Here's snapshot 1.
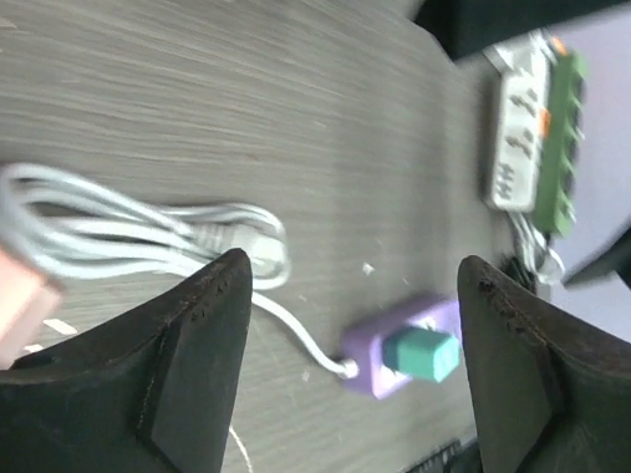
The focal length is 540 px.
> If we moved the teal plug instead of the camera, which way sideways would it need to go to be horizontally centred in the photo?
Left.
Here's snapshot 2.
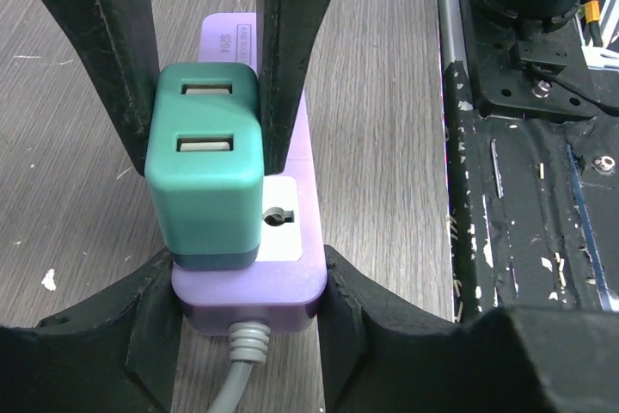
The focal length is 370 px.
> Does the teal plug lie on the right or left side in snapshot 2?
Left.
